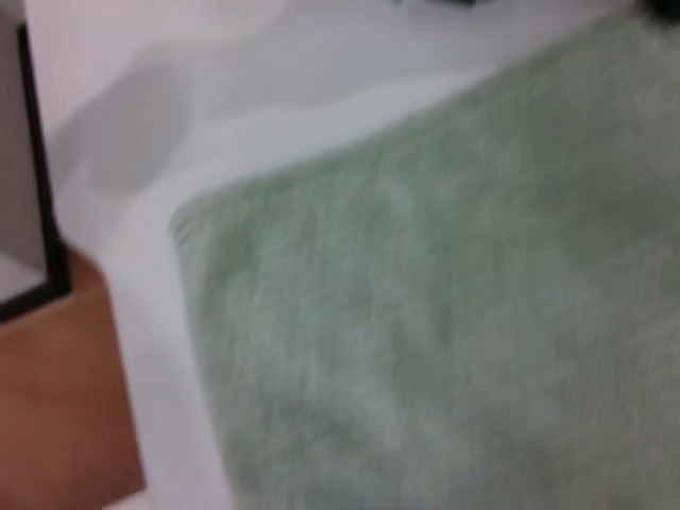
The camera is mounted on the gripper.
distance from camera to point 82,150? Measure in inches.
15.1
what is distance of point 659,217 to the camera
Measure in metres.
0.280
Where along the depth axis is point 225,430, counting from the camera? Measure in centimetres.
28.7
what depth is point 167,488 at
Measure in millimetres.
284
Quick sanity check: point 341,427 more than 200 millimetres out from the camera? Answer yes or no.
yes
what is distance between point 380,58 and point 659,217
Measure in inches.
6.6
